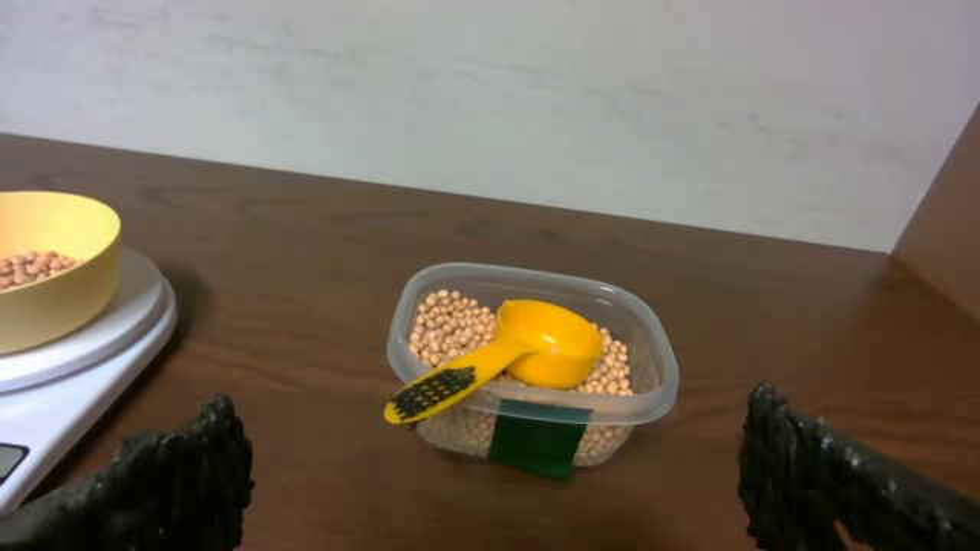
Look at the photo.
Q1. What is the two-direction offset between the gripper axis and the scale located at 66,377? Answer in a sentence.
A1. Shift 23.1 cm left and 9.3 cm down.

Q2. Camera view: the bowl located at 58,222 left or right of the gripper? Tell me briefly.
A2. Left, I think.

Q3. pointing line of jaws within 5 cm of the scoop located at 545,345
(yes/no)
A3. No.

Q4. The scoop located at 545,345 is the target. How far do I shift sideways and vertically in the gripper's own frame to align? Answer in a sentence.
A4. The gripper should go 3.4 cm right and 8.5 cm down.

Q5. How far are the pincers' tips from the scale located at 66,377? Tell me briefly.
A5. Looks like 28.9 cm.

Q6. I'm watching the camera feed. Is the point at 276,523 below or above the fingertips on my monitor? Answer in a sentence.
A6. The point at 276,523 appears below the fingertips in the photo.

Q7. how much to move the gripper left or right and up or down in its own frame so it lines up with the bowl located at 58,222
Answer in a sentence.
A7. The alignment correction needed for the bowl located at 58,222 in the tool frame is 27.2 cm left and 2.9 cm down.

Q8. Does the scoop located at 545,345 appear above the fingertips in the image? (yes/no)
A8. Yes.

